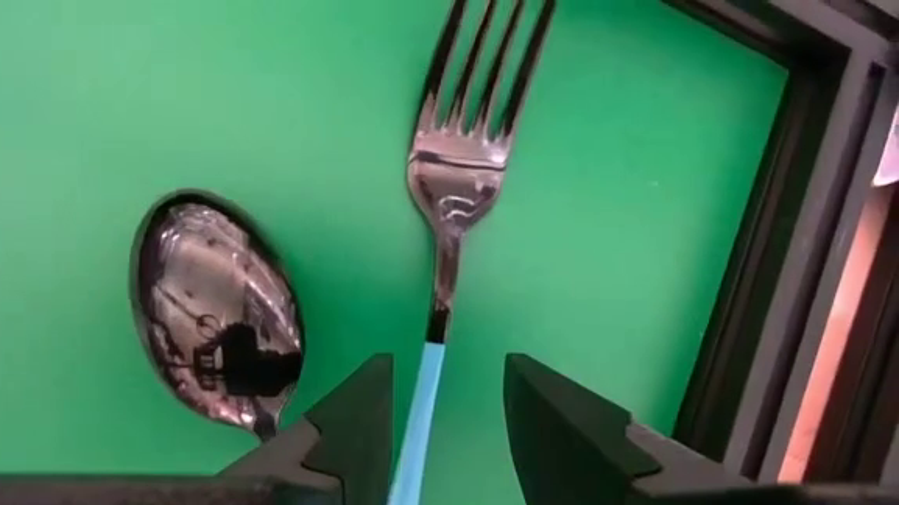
What is the depth value of the spoon?
A. 0.10 meters
B. 0.15 meters
=> A. 0.10 meters
gripper has to go right for the spoon?
A. No
B. Yes
=> A. No
Based on the hand-eye camera, up or down to aim at the blue-handled fork?
A. down
B. up
=> B. up
How far forward, along the gripper's axis, is the blue-handled fork from the tips of the jaws? Round it.
=> 0.03 meters
Wrist camera view: which way, up or down, to aim the gripper at the spoon?
A. up
B. down
=> A. up
